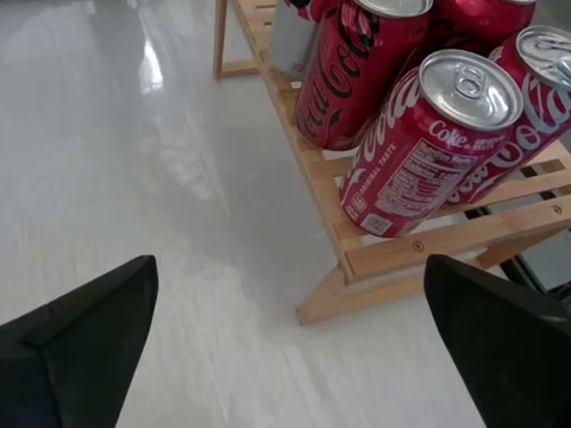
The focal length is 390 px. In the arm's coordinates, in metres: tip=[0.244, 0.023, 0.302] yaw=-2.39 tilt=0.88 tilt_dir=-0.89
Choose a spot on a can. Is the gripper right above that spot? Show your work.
Can: pixel (559, 69)
Where the gripper would land: (239, 390)
Error right in the image ≈ 0.155 m
Error up in the image ≈ 0.132 m
Image right, in the arm's axes = (cos(yaw), sin(yaw)) = (cos(-2.39), sin(-2.39)) = (-0.731, -0.683)
Image up, in the arm's axes = (-sin(yaw), cos(yaw)) = (0.683, -0.731)
Move = error right × image right + error up × image up = 0.155 × (-0.731, -0.683) + 0.132 × (0.683, -0.731) = (-0.023, -0.202) m
New position = tip + move = (0.244, 0.023) + (-0.023, -0.202) = (0.221, -0.179) m
Distance to move = √((-0.023)² + (-0.202)²) = 0.203 m
Lined up (within 0.02 m)? 0.203 ≥ 0.02, so no
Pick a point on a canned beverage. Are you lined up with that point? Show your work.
Canned beverage: pixel (451, 112)
Where the gripper would land: (239, 390)
Error right in the image ≈ 0.087 m
Error up in the image ≈ 0.097 m
Image right, in the arm's axes = (cos(yaw), sin(yaw)) = (cos(-2.39), sin(-2.39)) = (-0.731, -0.683)
Image up, in the arm's axes = (-sin(yaw), cos(yaw)) = (0.683, -0.731)
Move = error right × image right + error up × image up = 0.087 × (-0.731, -0.683) + 0.097 × (0.683, -0.731) = (0.003, -0.130) m
New position = tip + move = (0.244, 0.023) + (0.003, -0.130) = (0.247, -0.107) m
Distance to move = √(0.003² + (-0.130)²) = 0.130 m
Lined up (within 0.02 m)? 0.130 ≥ 0.02, so no
